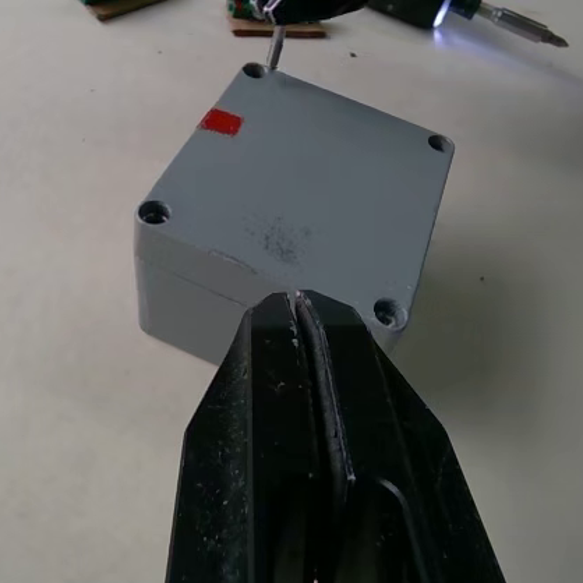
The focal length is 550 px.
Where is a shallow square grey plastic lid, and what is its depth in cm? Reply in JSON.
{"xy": [320, 197], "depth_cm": 14.9}
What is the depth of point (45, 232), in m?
0.198
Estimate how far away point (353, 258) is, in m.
0.139
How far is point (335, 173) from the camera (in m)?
0.155
